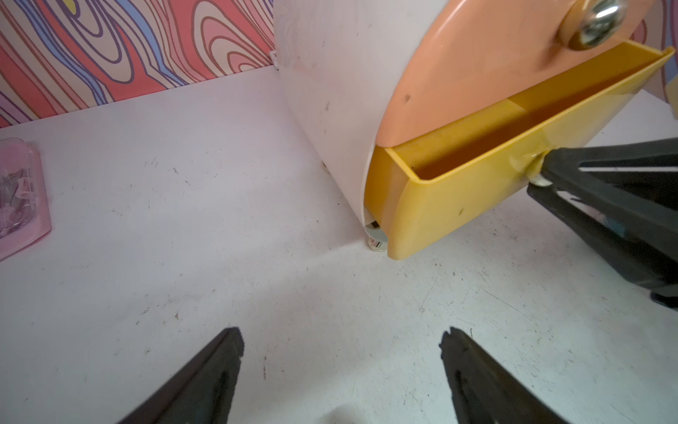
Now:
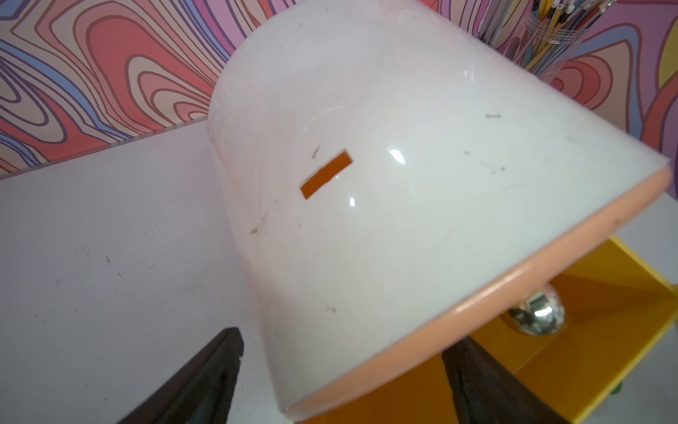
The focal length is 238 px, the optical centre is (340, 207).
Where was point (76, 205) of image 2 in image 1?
[144, 131]
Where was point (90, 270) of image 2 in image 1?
[160, 178]
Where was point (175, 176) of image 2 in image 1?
[231, 110]
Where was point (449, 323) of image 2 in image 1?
moved
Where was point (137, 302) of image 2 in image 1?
[204, 202]
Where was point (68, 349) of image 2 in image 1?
[145, 235]
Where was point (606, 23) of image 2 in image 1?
out of view
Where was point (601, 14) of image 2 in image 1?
out of view
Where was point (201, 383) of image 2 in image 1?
on the gripper
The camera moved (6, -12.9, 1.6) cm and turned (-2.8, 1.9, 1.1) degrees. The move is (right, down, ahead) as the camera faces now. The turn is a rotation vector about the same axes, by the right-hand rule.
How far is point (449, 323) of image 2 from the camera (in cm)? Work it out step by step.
In image 1: it moved, so can't triangulate
Estimated depth ~ 6.5 cm
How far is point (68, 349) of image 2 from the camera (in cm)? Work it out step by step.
In image 1: (145, 235)
Lens distortion: small, but non-square pixels can throw off triangulation
Estimated depth ~ 27.3 cm
